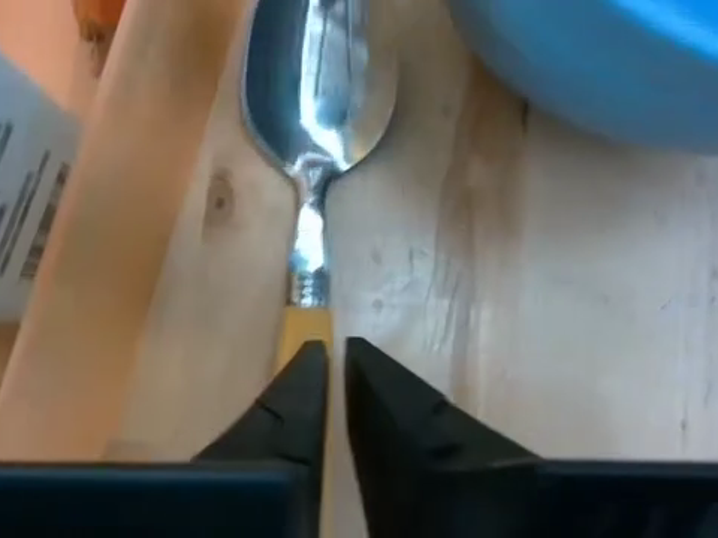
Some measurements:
How far are you from the spoon at x=314, y=90? Measure from the fingertips. In centimetres, please. Answer: 7
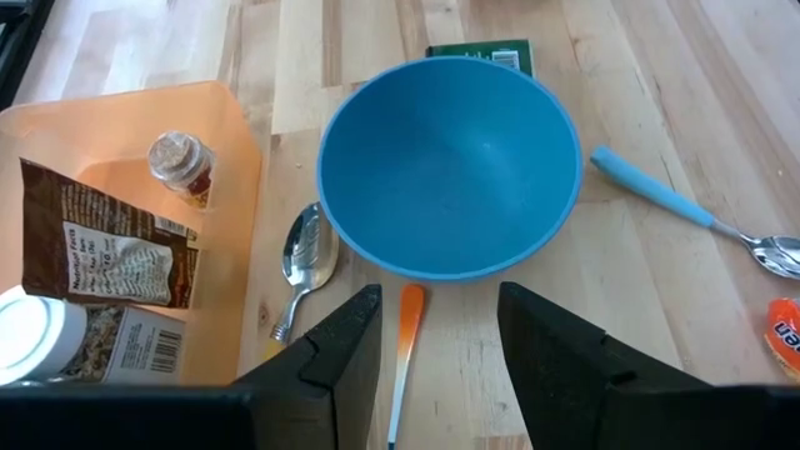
How far are you from the orange-handled utensil at x=403, y=350? Measure from the fingertips. In centimetres, please. Answer: 16
